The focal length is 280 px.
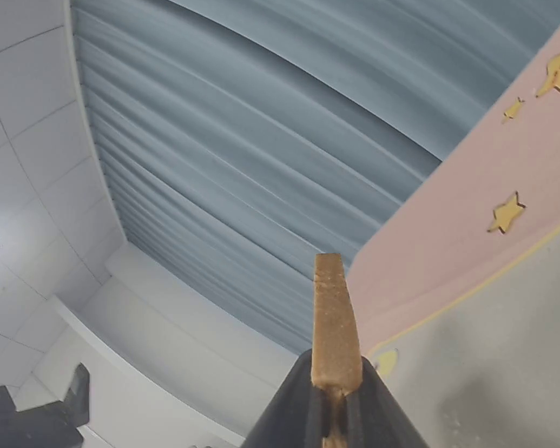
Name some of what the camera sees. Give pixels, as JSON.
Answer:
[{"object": "bread", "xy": [329, 319]}]

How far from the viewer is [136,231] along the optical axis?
3229 mm

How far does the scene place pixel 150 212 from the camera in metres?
2.554

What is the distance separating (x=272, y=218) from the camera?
1574 mm

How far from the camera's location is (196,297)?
3.508m

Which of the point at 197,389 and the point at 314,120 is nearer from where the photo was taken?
the point at 314,120

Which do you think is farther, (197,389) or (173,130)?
(197,389)

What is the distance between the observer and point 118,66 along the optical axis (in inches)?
56.02

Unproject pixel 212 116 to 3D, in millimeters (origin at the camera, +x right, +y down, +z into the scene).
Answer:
(-332, -501, 1285)

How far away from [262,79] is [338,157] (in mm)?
421

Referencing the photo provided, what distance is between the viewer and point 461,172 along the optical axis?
289 mm

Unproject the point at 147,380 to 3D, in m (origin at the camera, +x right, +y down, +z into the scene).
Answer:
(-1.399, 1.577, 2.613)

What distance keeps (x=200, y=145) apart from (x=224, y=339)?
263.8cm

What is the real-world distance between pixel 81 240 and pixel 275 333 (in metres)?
2.369

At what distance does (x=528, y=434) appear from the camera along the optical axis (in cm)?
6.5

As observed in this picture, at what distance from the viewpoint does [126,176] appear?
7.656ft

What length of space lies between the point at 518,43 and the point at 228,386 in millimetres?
3844

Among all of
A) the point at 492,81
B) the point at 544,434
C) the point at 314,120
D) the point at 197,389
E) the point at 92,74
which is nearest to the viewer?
the point at 544,434
